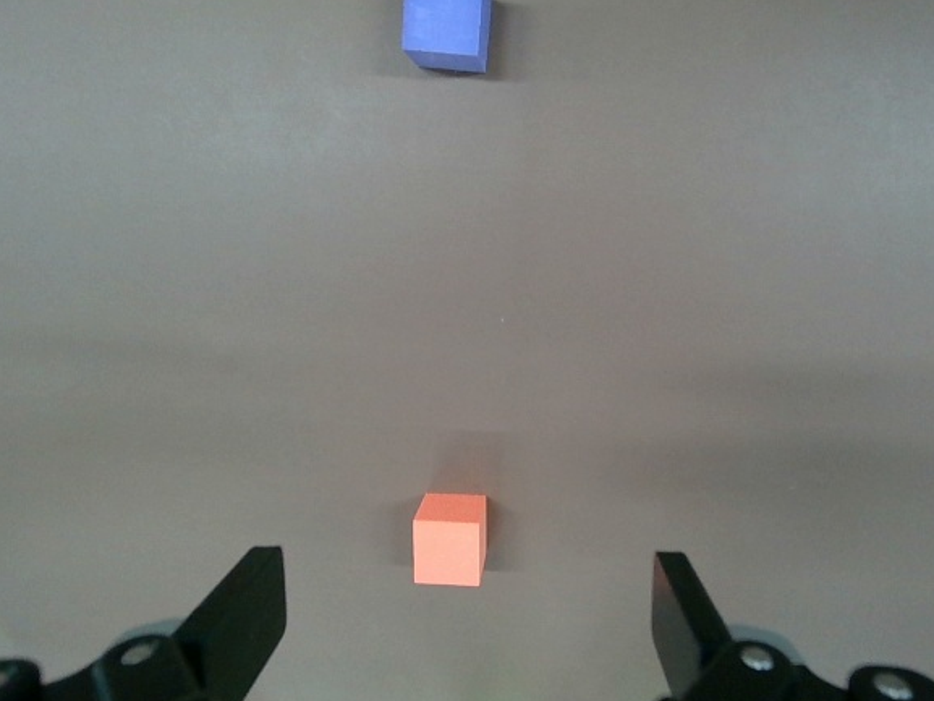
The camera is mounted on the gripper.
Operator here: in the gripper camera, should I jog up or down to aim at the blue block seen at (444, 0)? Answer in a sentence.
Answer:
For the fingers to point right at the blue block seen at (444, 0), the wrist-cam view says move up.
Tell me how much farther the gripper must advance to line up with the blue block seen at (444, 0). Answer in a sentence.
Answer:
Moving straight along its axis, the tool tip reaches the level of the blue block seen at (444, 0) after 34.3cm.
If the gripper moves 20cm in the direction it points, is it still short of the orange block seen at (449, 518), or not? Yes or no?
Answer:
Yes
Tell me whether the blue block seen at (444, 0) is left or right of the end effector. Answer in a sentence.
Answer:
To center on the blue block seen at (444, 0), the arm must translate left.
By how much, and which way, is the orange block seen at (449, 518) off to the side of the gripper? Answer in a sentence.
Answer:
Lining my fingers up with the orange block seen at (449, 518) takes a sideways move of 4.6cm left.
